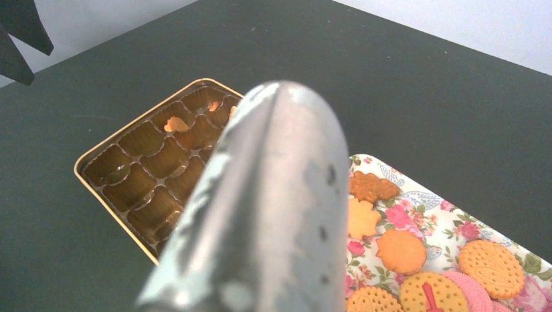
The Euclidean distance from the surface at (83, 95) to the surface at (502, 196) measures 56.7 cm.
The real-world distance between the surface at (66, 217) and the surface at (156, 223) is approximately 11.2 cm.
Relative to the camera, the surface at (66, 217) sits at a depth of 30.6 cm.
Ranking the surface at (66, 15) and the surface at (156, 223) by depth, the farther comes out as the surface at (66, 15).
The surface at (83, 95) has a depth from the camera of 43.8 cm.
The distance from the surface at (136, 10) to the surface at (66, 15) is 13.3 cm.
